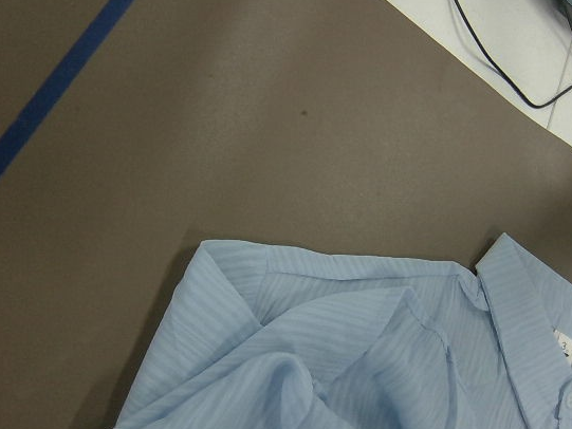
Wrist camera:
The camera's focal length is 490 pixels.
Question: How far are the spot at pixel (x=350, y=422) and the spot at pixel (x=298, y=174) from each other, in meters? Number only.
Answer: 0.148

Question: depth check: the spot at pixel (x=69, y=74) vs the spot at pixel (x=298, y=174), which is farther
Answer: spot at pixel (x=298, y=174)

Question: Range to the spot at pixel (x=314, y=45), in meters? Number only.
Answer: 0.320

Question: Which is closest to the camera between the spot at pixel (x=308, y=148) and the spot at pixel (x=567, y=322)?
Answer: spot at pixel (x=308, y=148)

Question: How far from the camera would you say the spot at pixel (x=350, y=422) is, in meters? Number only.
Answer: 0.281

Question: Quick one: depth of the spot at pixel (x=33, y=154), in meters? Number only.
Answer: 0.241

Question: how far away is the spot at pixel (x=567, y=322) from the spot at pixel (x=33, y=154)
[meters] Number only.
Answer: 0.374

